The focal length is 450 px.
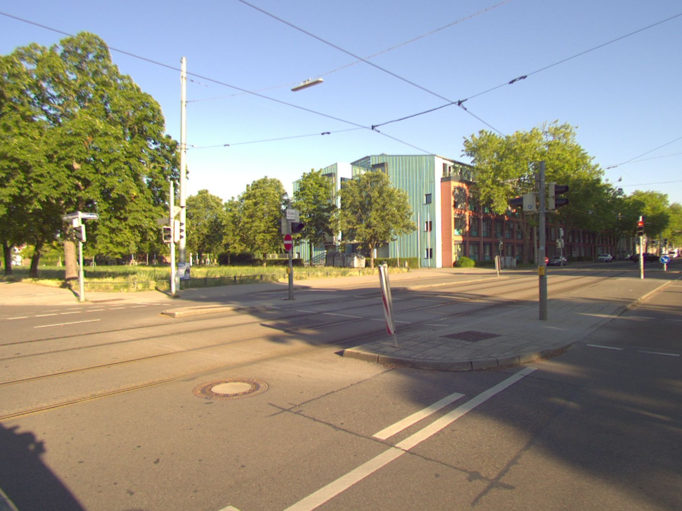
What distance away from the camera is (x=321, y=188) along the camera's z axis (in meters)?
47.1

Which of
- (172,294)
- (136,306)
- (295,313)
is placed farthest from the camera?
(172,294)

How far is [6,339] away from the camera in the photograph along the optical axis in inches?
334

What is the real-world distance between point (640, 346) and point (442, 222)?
156ft

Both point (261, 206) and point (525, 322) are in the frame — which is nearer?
point (525, 322)

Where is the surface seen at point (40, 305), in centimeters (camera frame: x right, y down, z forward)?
(-1116, 179, 1639)

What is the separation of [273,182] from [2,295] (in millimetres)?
35930

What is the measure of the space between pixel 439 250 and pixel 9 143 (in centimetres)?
4383

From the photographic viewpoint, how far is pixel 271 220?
5387 cm

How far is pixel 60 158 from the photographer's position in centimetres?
2199

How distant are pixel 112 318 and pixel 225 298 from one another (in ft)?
21.4

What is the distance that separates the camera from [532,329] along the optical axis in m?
9.08

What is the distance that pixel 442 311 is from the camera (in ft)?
40.2

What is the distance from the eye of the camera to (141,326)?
9.91 m

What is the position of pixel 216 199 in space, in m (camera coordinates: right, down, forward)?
(-18.11, -7.86, 64.55)

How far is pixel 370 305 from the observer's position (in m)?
13.9

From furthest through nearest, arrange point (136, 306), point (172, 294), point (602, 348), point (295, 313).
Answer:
1. point (172, 294)
2. point (136, 306)
3. point (295, 313)
4. point (602, 348)

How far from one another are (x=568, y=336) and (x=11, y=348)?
32.5ft

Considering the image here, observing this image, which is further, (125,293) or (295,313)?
(125,293)

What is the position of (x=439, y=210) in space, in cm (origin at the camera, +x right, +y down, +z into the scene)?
(1185, -526, 5412)

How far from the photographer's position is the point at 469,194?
57204 millimetres

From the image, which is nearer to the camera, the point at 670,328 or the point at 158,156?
the point at 670,328

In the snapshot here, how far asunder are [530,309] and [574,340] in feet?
15.3
